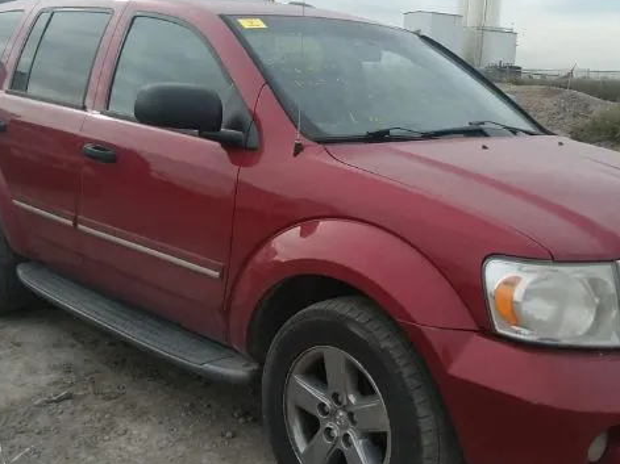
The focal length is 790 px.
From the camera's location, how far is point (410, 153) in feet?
9.21

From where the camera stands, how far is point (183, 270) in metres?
3.21

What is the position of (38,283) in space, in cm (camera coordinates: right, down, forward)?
(-138, 26, 415)

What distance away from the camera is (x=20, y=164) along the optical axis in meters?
4.21

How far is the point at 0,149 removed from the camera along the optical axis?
4392 millimetres

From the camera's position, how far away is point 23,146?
4169 millimetres

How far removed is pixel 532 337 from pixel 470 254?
0.29 metres

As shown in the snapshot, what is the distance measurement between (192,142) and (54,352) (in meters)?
1.68

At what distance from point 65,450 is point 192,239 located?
3.23 feet

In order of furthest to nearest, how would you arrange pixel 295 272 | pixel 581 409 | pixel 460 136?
pixel 460 136, pixel 295 272, pixel 581 409

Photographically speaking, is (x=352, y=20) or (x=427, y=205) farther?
(x=352, y=20)

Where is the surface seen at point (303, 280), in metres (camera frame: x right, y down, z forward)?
(-0.02, 0.17, 2.79)

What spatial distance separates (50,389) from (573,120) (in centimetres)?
1755

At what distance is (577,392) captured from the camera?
6.86ft

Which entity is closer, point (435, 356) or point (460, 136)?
point (435, 356)

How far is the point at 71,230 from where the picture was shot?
3874 mm

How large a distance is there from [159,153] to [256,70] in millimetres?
533

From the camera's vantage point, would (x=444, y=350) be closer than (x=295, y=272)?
Yes

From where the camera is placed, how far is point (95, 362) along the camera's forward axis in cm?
412

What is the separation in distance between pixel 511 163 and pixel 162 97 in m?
1.26

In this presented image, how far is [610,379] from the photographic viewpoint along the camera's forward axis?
2.11 metres

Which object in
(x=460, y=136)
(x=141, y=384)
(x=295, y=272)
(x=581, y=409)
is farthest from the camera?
(x=141, y=384)

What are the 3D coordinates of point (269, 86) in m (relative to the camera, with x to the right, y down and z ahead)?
(-0.15, -0.56, 3.05)
